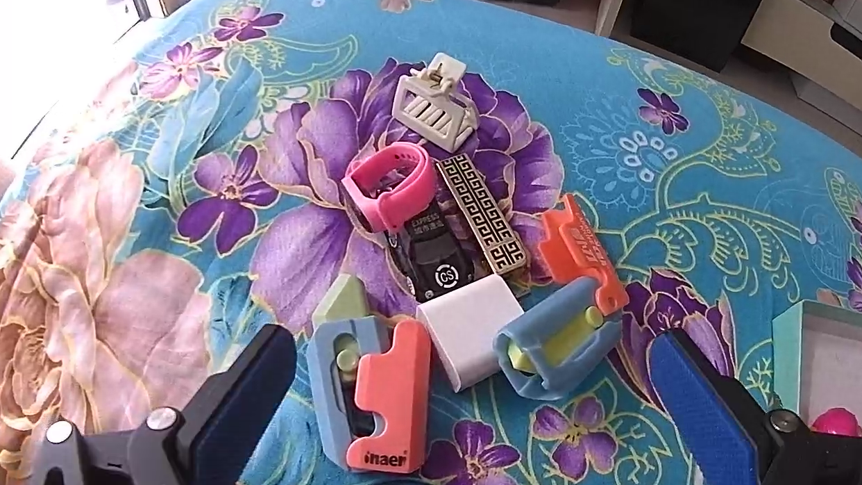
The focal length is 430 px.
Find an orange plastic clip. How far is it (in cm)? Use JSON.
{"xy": [580, 256], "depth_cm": 20.6}
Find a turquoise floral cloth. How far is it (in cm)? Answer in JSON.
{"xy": [115, 270], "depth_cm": 18.9}
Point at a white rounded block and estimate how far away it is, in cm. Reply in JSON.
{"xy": [476, 329], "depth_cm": 18.3}
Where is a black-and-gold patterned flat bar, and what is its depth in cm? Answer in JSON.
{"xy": [483, 215], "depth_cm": 23.2}
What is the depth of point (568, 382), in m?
0.16
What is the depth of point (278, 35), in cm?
32.6
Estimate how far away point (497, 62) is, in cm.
32.3
